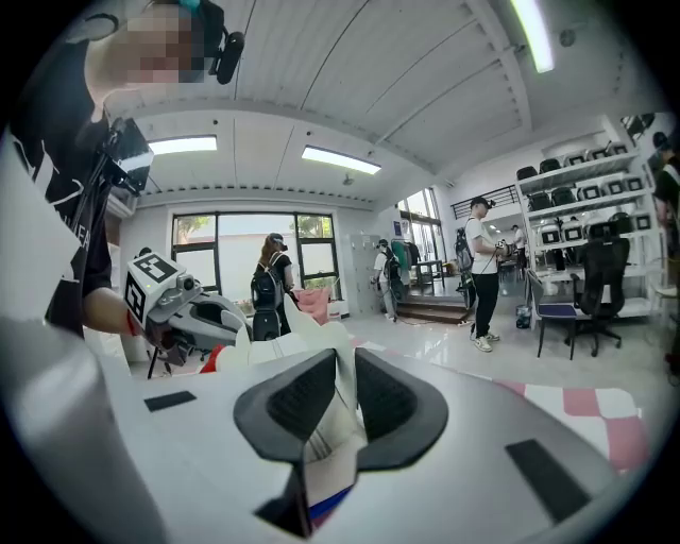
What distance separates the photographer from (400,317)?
318.1 centimetres

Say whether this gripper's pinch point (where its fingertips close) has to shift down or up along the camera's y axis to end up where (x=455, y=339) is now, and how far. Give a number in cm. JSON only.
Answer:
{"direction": "down", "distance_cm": 88.1}

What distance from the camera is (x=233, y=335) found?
6.46 inches

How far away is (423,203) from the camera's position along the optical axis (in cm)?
548.5

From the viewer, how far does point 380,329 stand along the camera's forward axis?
2702 mm

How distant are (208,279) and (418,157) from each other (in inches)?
182.89

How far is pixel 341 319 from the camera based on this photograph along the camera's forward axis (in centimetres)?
362.2

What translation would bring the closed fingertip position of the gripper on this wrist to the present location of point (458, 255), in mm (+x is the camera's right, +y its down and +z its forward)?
(1331, -219, 1490)

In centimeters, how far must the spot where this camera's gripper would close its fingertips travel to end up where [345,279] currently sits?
361.2

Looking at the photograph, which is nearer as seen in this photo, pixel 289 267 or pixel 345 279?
pixel 289 267

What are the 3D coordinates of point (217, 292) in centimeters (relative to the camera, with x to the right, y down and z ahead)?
(-250.6, 45.4, 271.9)

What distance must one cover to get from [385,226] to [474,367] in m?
4.118

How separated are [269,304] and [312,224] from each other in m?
2.787

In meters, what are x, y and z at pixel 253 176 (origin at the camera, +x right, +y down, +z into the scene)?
(-1.606, -1.682, 2.436)

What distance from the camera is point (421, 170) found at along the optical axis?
2579 millimetres

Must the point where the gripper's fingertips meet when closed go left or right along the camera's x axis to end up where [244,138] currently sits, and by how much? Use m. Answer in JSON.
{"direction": "left", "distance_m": 1.284}

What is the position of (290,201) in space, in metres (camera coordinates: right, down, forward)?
(-1.136, -1.507, 3.264)

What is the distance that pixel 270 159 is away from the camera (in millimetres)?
2123

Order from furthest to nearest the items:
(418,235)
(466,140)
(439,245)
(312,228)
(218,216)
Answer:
(439,245) → (418,235) → (312,228) → (218,216) → (466,140)

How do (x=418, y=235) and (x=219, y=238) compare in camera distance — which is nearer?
(x=219, y=238)

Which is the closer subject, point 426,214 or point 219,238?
point 219,238

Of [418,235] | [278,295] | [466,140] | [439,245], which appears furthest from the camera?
[439,245]

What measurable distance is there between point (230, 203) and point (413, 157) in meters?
3.602

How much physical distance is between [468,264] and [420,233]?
414.9cm

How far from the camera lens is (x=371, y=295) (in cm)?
361.4

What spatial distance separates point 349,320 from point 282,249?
244.0cm

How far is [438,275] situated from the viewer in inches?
178.35
